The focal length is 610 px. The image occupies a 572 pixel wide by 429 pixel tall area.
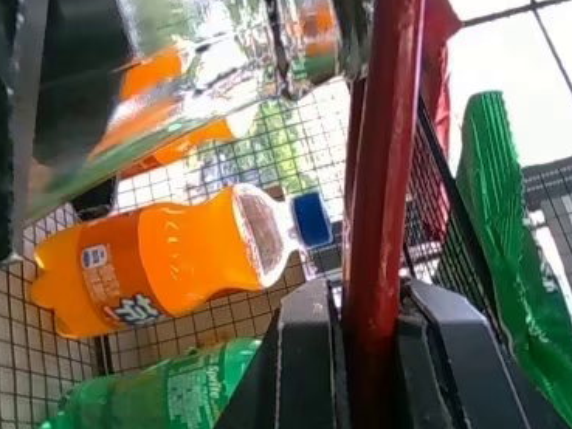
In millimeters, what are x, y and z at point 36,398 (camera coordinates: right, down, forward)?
(-132, 98, 321)

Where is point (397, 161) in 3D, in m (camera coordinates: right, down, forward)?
(0.014, -0.006, 0.075)

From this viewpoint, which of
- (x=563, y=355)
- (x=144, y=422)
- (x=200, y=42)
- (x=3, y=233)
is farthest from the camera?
(x=144, y=422)

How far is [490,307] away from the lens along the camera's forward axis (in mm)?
187

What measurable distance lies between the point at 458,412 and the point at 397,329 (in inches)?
0.58

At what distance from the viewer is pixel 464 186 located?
0.204 meters

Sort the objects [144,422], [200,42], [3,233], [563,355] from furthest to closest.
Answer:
[144,422], [563,355], [200,42], [3,233]

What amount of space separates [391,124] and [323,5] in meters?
0.022

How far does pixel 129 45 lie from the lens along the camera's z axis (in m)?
0.077

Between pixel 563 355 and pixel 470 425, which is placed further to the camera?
pixel 563 355

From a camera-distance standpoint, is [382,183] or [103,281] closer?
[382,183]

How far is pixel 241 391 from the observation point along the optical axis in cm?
6.8

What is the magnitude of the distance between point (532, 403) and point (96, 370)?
0.381 metres

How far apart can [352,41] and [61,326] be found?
324 millimetres

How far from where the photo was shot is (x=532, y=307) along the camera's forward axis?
0.588 ft

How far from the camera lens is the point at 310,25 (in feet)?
0.285

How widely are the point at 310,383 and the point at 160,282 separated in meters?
0.285

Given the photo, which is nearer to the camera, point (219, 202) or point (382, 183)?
point (382, 183)

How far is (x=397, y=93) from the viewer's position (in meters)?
0.077

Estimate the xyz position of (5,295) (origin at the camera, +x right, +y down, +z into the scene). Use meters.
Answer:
(-0.148, 0.043, 0.322)

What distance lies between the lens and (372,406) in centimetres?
7.1

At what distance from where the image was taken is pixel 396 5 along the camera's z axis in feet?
0.258
